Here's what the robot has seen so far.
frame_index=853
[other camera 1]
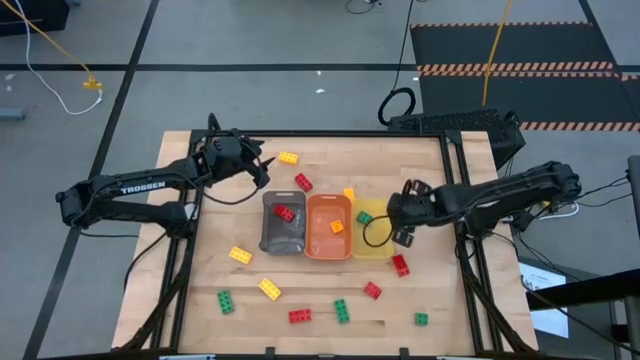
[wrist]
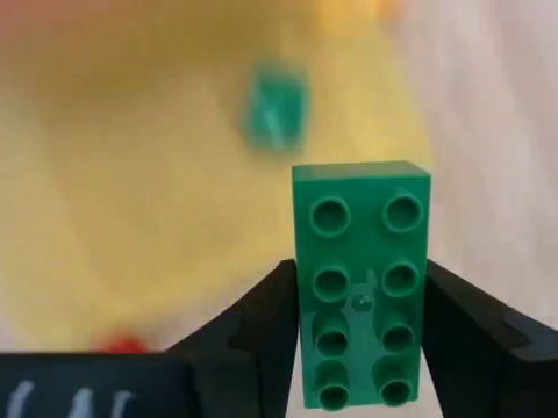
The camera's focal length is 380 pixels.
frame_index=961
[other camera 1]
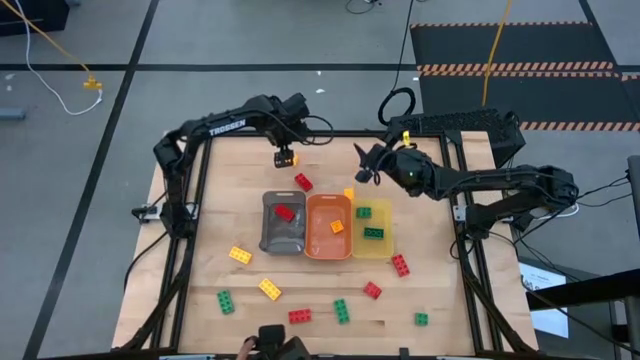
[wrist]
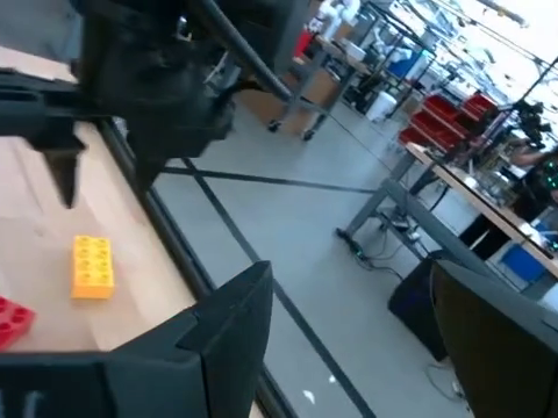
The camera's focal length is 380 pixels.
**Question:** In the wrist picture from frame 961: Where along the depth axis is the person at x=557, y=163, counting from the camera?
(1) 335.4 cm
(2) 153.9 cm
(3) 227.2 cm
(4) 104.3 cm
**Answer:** (3)

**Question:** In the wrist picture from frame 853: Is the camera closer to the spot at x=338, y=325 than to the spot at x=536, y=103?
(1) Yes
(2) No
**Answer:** (1)

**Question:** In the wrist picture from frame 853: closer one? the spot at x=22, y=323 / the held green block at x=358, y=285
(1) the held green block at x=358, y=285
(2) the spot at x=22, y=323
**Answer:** (1)

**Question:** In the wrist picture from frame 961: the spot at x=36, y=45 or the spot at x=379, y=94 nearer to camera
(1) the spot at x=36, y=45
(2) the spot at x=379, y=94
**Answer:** (1)

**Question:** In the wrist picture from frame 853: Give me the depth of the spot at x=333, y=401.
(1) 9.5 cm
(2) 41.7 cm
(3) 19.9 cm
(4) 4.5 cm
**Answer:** (1)

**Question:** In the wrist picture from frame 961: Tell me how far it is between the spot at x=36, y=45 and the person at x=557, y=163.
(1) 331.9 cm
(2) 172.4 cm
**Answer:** (1)

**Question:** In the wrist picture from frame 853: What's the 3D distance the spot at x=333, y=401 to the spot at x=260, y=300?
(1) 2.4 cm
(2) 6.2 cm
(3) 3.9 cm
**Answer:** (3)

